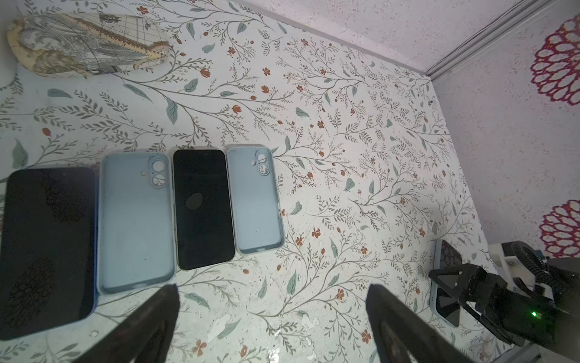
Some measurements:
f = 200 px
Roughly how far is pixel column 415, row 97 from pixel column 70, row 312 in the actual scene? Going straight from pixel column 415, row 97 to pixel column 70, row 312 covers 32.0 in.
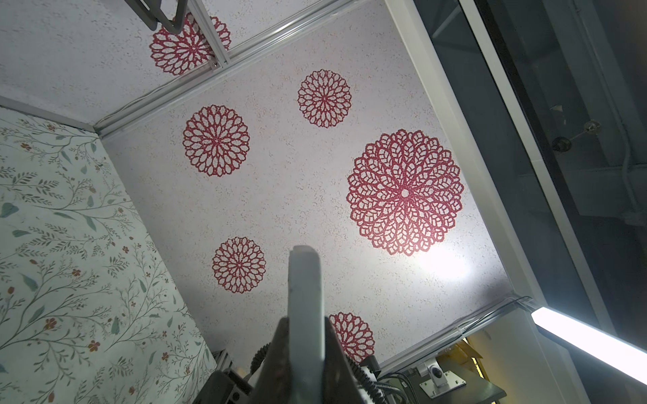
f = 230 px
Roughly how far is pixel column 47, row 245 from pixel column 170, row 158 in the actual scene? Going straight from pixel column 47, row 245 to pixel column 170, row 158 covers 14.7 in.
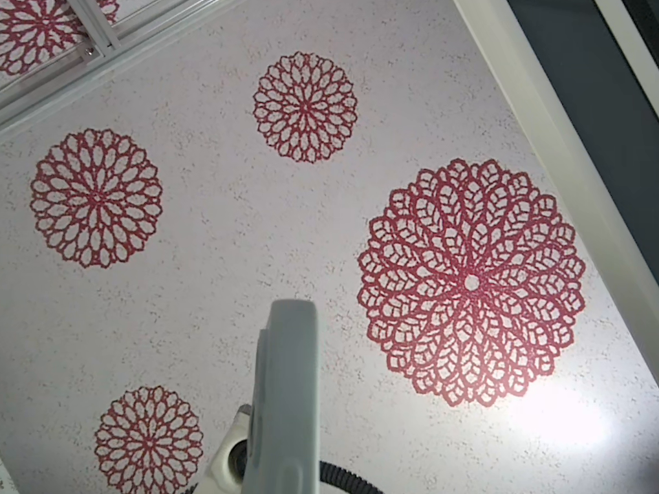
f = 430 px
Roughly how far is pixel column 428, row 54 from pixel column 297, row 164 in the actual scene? Going straight from pixel column 428, row 54 to pixel column 297, row 164 covers 10.9 in.
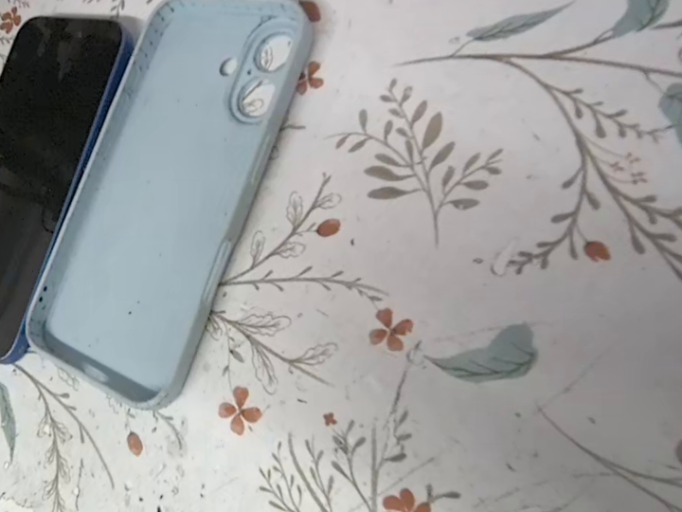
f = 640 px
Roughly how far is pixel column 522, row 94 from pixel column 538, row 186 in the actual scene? Going straight from pixel column 522, row 94 to pixel column 538, row 186 covers 1.1 in.
